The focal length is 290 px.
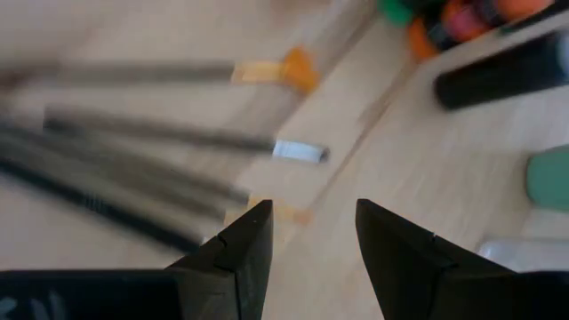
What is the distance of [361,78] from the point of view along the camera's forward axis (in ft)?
0.63

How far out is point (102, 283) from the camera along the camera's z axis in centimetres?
3.5

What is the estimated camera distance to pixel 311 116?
0.18m

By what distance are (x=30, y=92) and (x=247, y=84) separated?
96 mm

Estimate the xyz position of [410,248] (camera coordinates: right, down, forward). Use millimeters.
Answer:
(29, 21, 69)

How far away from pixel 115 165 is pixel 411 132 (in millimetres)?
186

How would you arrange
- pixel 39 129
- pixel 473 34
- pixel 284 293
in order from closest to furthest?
pixel 39 129 → pixel 284 293 → pixel 473 34

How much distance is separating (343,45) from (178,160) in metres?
0.13

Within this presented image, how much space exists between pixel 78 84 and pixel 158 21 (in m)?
0.05

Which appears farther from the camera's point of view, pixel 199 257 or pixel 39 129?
pixel 39 129

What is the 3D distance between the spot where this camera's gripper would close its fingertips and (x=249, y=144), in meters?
0.06

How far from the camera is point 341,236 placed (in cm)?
17.7

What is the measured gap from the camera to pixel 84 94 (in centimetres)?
12.9

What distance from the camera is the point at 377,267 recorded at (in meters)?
0.09

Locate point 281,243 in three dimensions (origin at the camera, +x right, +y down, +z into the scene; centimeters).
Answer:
(-0.3, 4.6, 16.1)

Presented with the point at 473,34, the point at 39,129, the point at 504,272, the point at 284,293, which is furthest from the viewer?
the point at 473,34

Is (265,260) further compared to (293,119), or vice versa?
(293,119)

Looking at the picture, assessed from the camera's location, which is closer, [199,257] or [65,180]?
[199,257]

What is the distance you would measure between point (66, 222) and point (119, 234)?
0.02 m

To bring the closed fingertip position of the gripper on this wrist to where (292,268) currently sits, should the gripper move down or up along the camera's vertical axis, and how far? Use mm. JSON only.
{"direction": "down", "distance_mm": 42}

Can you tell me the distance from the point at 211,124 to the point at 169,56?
39 mm

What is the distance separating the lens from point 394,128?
0.20 m

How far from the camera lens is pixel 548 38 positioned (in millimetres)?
159

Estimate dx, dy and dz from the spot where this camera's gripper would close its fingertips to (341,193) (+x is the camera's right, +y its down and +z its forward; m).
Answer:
(0.023, 0.002, 0.070)

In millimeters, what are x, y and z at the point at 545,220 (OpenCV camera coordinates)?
(241, 57, 269)

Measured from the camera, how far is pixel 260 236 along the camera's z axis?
0.08 m

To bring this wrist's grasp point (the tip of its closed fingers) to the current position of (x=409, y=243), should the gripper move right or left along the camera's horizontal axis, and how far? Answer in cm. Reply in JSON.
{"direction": "right", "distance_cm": 1.9}
